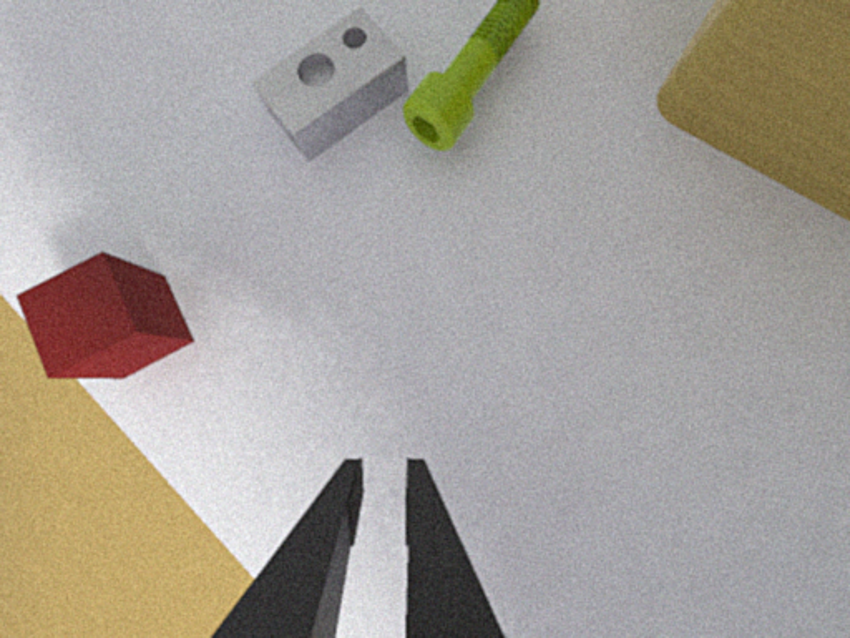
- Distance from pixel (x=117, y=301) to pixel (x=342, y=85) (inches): 5.5 in
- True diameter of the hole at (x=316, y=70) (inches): 0.7 in
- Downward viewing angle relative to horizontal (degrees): 81 deg
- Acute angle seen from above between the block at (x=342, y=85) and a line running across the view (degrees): 38 deg
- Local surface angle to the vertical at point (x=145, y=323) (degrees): 0 deg
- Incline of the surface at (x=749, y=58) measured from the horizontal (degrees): 90 deg
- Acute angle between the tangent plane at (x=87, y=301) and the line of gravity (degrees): 90 deg
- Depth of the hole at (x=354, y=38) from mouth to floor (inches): 0.3 in
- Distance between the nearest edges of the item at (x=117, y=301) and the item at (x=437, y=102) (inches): 5.7 in
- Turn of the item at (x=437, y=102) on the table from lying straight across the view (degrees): 56 deg
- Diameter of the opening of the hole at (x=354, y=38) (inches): 0.5 in
